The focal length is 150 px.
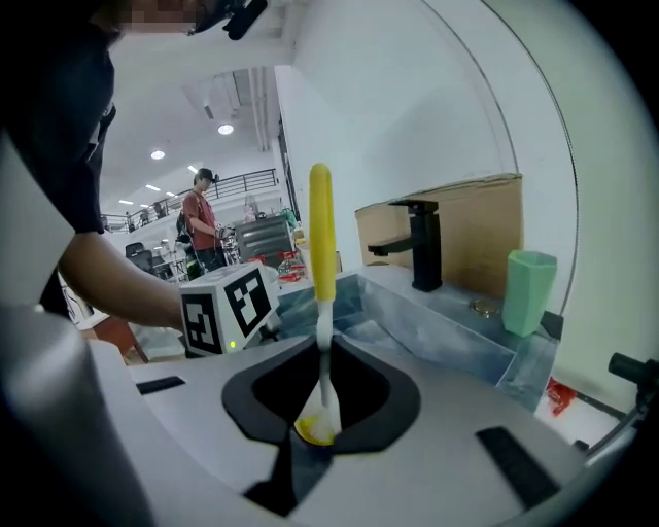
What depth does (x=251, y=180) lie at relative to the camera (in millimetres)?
5360

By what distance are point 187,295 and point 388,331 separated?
411mm

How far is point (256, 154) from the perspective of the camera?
4.957 metres

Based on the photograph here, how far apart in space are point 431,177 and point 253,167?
6.682 metres

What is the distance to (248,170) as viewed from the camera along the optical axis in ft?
16.764

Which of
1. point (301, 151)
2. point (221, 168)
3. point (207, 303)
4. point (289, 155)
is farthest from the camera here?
point (221, 168)

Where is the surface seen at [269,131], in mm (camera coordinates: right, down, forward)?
(-2055, -4381, 4191)

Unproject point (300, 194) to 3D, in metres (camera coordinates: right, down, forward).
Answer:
(-0.390, -0.871, 1.940)

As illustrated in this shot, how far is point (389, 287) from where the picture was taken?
1.106 feet

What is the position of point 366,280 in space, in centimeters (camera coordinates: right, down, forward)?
(10.2, 5.8, 43.1)

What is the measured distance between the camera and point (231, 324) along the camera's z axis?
11.5 cm

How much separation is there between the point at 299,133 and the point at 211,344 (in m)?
1.805

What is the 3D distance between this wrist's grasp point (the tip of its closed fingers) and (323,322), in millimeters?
12

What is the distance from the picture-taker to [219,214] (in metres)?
5.359

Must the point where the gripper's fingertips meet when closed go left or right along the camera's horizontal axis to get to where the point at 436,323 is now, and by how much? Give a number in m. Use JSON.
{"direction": "right", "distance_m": 0.179}

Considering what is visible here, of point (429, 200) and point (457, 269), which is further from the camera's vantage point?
point (429, 200)

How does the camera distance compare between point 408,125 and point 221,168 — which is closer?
point 408,125

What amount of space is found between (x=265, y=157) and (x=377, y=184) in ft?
21.183

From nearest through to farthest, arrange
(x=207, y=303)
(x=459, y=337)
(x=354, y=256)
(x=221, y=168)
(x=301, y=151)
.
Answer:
(x=207, y=303) < (x=459, y=337) < (x=354, y=256) < (x=301, y=151) < (x=221, y=168)

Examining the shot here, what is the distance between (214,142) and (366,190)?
6.827 m

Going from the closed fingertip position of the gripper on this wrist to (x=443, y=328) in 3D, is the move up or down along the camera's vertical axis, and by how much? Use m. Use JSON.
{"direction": "down", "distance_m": 0.054}

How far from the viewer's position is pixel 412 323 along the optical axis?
27.2 centimetres

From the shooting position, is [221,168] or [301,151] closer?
[301,151]

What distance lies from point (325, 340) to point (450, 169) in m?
0.400

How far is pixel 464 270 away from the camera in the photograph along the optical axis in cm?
26.3

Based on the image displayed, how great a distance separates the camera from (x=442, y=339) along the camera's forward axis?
7.93 inches

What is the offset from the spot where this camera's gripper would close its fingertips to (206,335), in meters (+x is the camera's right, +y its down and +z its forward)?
(-0.106, 0.016, 0.006)
